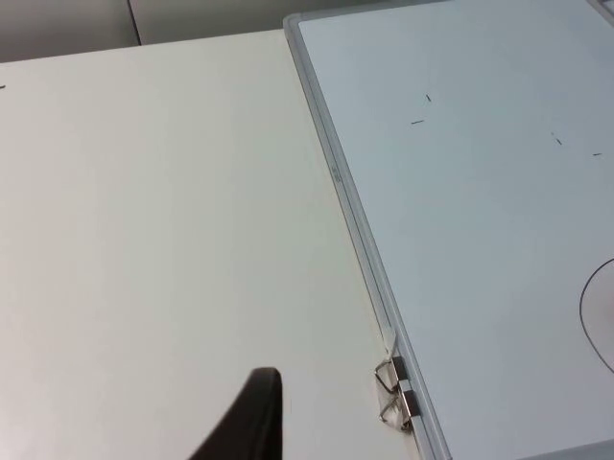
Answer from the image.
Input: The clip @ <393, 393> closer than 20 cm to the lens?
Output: no
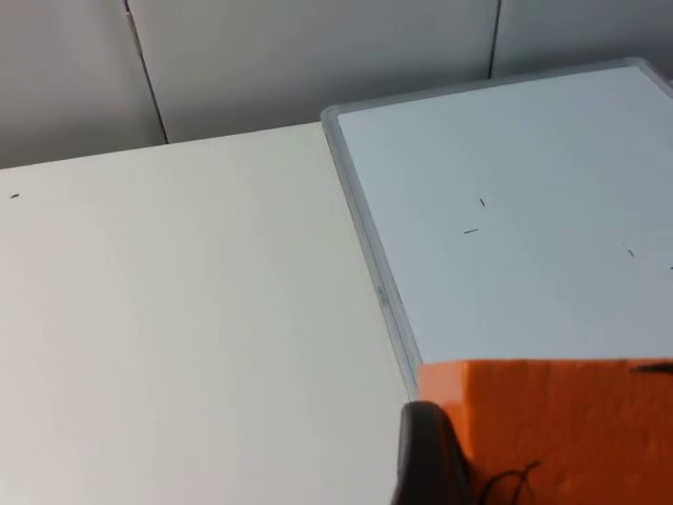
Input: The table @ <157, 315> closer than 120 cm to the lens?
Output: yes
